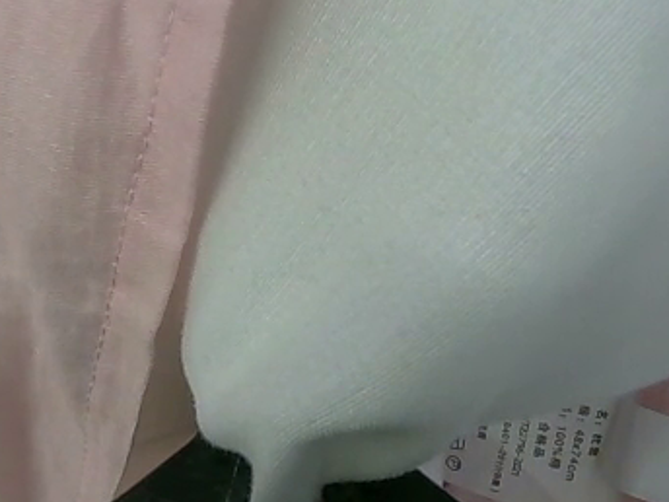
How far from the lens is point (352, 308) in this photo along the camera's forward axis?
0.103 metres

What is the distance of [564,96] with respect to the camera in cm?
10.4

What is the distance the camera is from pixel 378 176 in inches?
4.23

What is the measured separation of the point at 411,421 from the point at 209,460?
0.027 meters

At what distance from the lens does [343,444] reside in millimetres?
94

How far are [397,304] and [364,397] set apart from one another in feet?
0.045

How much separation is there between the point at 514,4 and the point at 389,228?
0.033m

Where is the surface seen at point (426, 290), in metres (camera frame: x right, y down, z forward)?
(0.012, 0.006, 0.104)

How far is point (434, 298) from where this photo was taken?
103 millimetres

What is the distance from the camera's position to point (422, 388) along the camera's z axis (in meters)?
0.100

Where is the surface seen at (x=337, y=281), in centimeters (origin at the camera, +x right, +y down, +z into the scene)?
(0.0, 0.4, 10.5)

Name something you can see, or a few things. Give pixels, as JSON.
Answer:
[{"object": "white care label", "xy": [561, 444]}]

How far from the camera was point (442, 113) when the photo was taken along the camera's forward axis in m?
0.106

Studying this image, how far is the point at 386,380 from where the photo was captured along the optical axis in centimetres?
9.9
